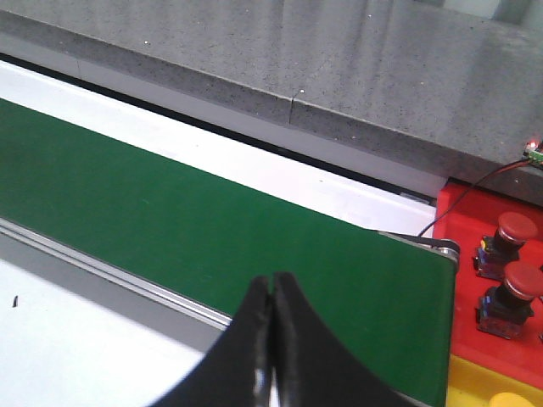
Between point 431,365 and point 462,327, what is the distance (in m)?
0.127

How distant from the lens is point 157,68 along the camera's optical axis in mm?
593

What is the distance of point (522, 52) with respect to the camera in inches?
31.10

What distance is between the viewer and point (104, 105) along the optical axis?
2.118 ft

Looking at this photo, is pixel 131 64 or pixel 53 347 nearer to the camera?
pixel 53 347

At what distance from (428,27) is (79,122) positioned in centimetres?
66.9

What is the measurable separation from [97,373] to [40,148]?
0.241m

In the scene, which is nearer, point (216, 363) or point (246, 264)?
point (216, 363)

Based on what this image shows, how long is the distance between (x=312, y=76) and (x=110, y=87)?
31.7cm

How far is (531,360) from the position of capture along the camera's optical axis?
0.398 m

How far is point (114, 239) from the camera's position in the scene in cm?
36.6

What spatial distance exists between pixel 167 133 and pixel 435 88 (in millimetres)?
398

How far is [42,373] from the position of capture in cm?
34.4

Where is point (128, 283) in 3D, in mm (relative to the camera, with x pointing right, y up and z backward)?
(-116, -74, -348)

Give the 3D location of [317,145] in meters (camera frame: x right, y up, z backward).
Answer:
(0.067, 0.067, -0.578)

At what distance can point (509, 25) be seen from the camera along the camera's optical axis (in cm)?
91.6

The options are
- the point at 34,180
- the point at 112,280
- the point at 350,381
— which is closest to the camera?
the point at 350,381

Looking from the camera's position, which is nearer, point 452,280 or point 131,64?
point 452,280

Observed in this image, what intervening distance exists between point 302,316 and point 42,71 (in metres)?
0.753

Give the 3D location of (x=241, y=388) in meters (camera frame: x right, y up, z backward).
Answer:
(-0.004, -0.030, -0.066)

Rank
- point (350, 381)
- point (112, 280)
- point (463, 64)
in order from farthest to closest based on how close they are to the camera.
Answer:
point (463, 64)
point (112, 280)
point (350, 381)

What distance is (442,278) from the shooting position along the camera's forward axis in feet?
1.232

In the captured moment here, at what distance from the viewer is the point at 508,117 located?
57.6cm
